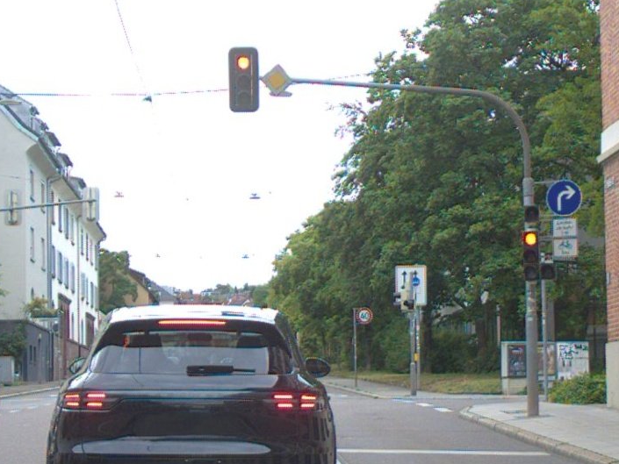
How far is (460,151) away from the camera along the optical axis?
175 ft

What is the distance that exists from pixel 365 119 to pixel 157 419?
43.4 m

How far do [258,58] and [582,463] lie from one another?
983 cm

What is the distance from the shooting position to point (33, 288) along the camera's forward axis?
246 ft

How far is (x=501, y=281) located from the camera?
46824 millimetres

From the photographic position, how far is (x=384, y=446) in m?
19.5

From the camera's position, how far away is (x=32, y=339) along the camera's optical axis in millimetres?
73635

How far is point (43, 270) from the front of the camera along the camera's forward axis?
258ft

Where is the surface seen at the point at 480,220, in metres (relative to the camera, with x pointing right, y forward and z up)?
(5.79, 48.36, 0.36)

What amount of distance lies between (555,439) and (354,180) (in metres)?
39.3

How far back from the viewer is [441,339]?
218 feet

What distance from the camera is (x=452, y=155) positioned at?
1952 inches

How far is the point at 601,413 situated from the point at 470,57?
2513cm

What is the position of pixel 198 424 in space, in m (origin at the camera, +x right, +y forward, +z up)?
(-0.70, 8.85, -1.16)

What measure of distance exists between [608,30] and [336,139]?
35.0 metres

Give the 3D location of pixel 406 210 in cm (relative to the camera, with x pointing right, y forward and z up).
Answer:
(338, 4957, 68)

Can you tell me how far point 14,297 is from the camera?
72.4 metres

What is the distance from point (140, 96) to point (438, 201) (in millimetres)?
16819
